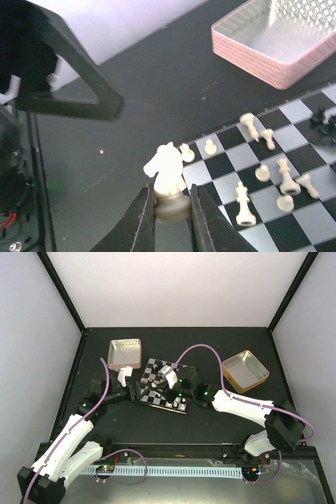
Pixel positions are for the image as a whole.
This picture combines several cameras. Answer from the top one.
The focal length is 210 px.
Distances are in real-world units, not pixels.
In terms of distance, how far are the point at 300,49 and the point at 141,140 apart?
0.318m

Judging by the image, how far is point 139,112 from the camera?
15.07 inches

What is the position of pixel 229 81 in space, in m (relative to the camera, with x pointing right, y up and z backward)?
(0.112, 0.080, -0.364)

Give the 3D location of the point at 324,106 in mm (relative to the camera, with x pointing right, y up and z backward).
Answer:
(212, 27, -271)

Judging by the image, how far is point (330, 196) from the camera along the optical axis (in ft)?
0.701

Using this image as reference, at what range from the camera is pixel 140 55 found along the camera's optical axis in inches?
19.31

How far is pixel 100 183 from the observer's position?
1.052ft

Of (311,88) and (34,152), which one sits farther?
(34,152)

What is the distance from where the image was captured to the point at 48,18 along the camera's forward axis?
115mm

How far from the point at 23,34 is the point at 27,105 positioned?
0.141 ft

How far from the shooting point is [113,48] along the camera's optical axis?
585 millimetres

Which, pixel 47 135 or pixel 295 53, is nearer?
pixel 295 53

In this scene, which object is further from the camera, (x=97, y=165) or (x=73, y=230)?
(x=97, y=165)

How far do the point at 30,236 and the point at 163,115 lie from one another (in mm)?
270

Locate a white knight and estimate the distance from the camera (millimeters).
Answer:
(166, 168), 87 millimeters

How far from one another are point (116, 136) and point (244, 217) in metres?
0.241

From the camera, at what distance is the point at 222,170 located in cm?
26.2

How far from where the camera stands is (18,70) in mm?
127
